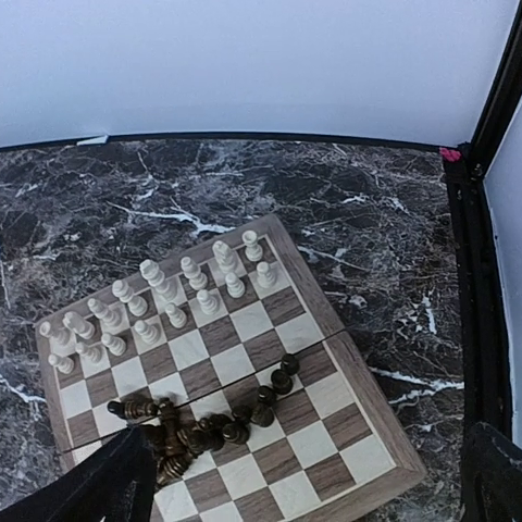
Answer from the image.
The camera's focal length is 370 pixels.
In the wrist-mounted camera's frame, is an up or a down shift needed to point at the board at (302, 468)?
down
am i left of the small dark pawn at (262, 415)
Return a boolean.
false
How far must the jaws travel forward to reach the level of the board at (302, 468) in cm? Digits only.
10.2
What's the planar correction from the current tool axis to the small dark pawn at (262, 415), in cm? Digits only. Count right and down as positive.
-3.5, 13.5
